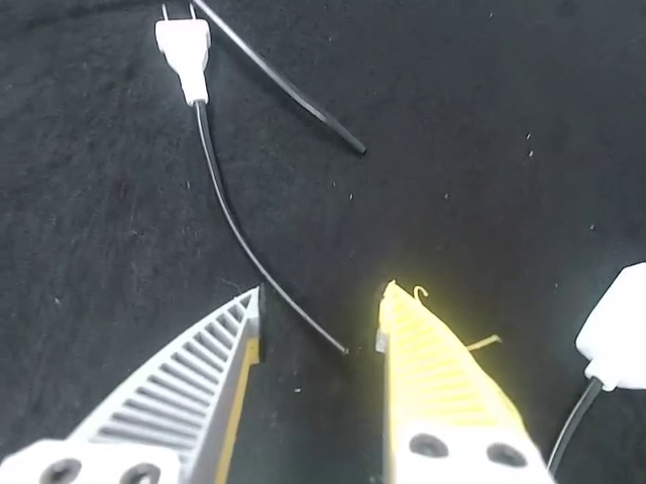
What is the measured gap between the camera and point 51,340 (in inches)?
6.37

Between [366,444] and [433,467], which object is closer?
[433,467]

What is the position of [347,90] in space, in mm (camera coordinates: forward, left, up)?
(221, -17, 70)

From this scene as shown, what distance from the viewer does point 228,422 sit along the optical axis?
0.317 feet

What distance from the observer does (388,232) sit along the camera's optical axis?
0.196 metres

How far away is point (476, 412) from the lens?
8.2 centimetres

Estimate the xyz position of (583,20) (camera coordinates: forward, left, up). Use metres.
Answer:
(0.262, -0.156, 0.123)

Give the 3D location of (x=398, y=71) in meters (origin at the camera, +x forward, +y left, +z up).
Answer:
(0.230, -0.043, 0.082)

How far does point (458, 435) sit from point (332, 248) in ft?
0.390

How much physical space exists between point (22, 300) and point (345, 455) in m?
0.128

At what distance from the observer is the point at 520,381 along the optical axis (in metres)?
0.182

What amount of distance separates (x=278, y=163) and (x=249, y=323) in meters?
0.098

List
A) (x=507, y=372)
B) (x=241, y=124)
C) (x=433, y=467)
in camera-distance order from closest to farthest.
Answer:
(x=433, y=467) → (x=507, y=372) → (x=241, y=124)

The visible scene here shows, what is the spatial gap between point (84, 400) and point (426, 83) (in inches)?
7.95

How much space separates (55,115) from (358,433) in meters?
0.176

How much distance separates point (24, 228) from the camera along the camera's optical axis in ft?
0.570

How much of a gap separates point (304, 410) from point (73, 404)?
7.9cm

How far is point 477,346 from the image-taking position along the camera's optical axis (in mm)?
185

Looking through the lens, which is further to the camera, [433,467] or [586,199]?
[586,199]

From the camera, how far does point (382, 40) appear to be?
235 mm

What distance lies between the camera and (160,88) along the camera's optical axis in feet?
0.670

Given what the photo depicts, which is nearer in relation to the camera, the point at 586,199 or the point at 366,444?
the point at 366,444

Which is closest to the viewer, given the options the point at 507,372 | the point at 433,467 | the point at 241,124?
the point at 433,467
